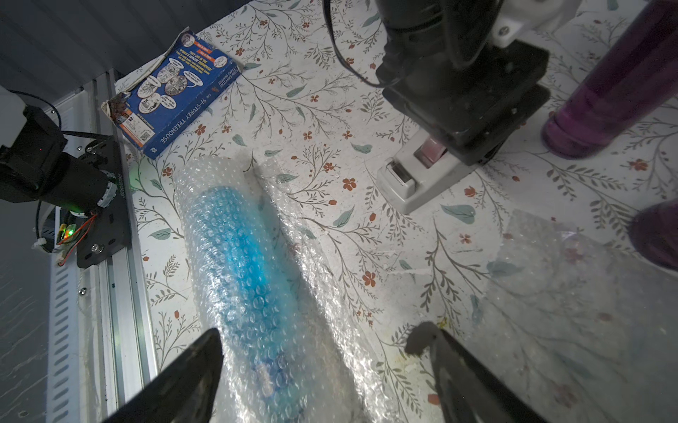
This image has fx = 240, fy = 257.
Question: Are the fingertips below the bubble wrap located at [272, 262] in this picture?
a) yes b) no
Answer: a)

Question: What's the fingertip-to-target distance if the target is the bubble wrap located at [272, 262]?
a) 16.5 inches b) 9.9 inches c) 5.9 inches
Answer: c)

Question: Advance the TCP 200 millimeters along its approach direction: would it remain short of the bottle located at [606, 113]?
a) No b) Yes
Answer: a)

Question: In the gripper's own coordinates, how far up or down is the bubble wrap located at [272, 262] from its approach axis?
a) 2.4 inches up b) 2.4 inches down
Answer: b)

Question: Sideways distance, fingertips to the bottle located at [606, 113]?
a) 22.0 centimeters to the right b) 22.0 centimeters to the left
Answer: a)

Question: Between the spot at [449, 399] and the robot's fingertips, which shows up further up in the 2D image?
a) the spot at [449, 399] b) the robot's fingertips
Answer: b)

